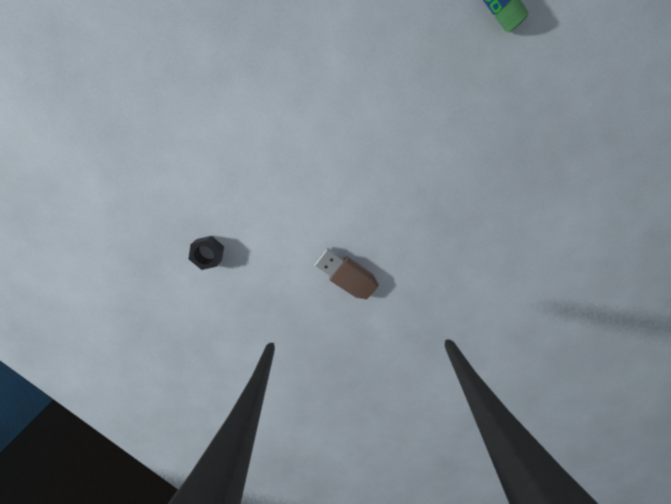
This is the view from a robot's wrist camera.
What's the camera's distance to the plug near (348, 274)? Give it in millimetres. No need to be exact. Say it as you would aloud.
One hundred ninety-one millimetres
Compute the depth of the nut near (202, 259) in camera coordinates. Give it in millimetres. No need to be exact. Say it as you would aloud.
One hundred ninety-one millimetres
Does the spot at (224, 337) lie beyond 350 millimetres of the camera? (Y/N)
N
Which is the more faraway one, the spot at (512, 134) or the spot at (539, 274)?
The spot at (539, 274)
How far is the nut near (202, 259) located from the plug near (348, 274)? Give it in millimetres. No need to be exact. Say it as you would aloud.
Eighty-three millimetres
Compare the depth of the spot at (210, 351) and the spot at (170, 142); which is closer to the camera?
The spot at (170, 142)
Check whether the distance from the camera to the spot at (544, 273) is below 400 millimetres. (Y/N)
Y
